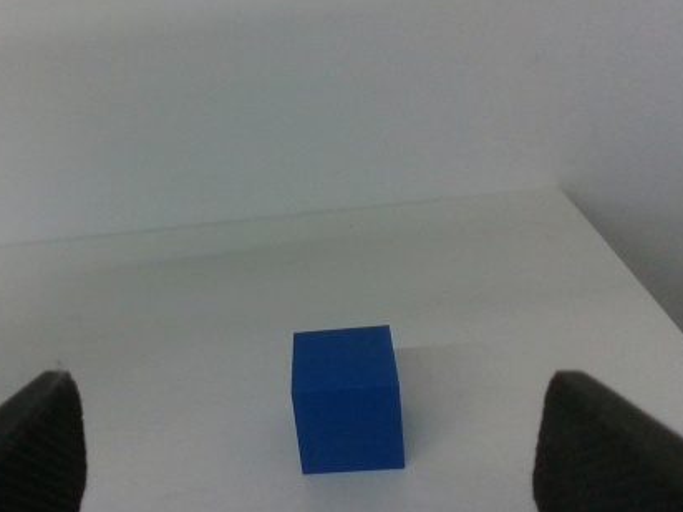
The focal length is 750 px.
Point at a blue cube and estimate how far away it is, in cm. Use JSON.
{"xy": [345, 400], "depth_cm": 34.1}
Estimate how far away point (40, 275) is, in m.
0.612
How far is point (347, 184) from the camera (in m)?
0.660
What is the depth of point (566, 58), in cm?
60.9
